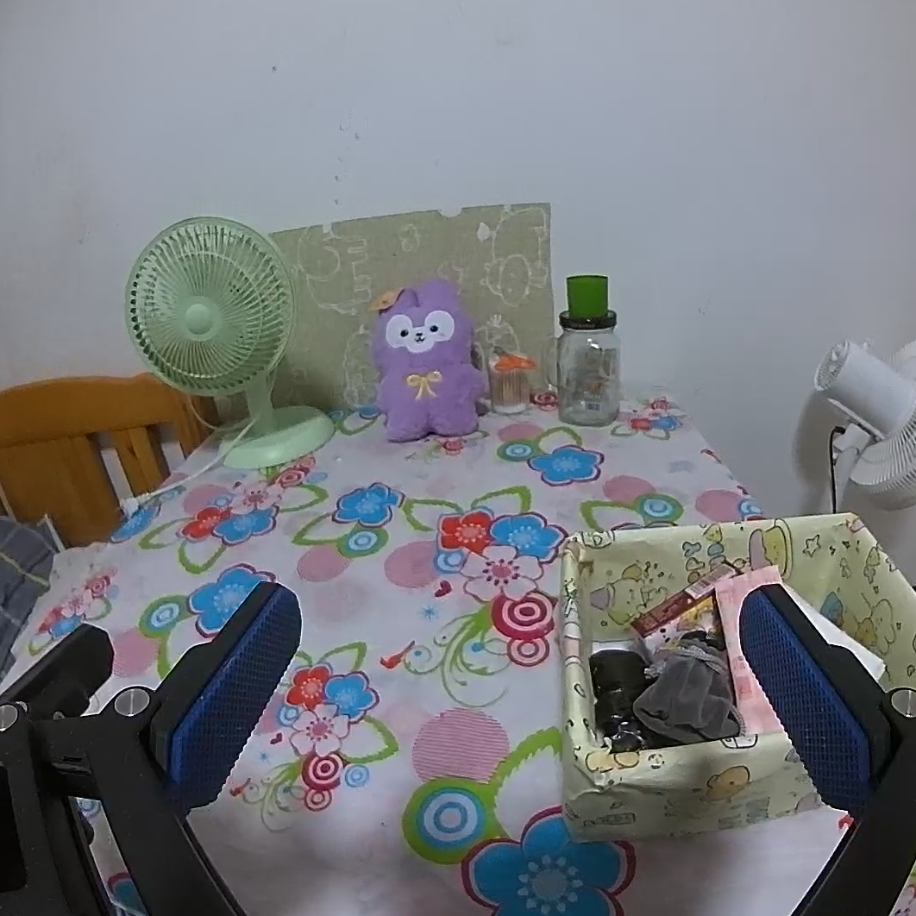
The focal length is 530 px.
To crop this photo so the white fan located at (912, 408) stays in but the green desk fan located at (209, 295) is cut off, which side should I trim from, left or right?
Left
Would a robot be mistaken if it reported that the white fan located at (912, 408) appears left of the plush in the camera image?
Yes
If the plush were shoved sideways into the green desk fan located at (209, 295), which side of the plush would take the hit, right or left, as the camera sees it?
Left
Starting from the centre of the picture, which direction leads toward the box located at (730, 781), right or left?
Right
